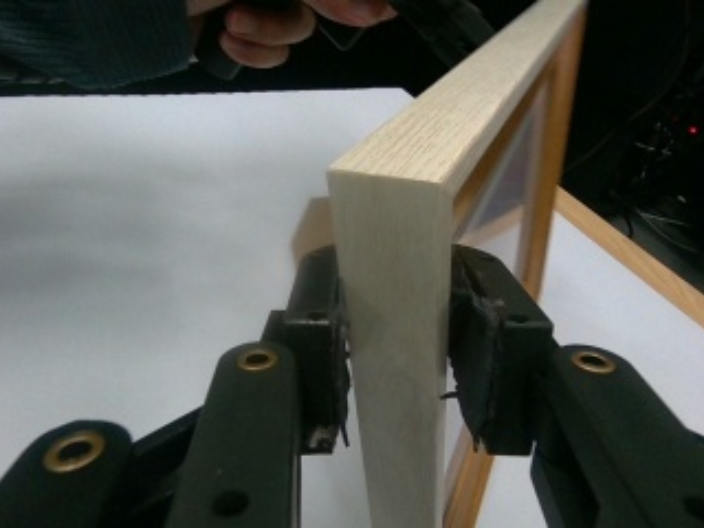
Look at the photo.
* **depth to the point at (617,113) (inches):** 52.2
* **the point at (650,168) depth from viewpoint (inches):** 68.0
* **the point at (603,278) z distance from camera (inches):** 15.7
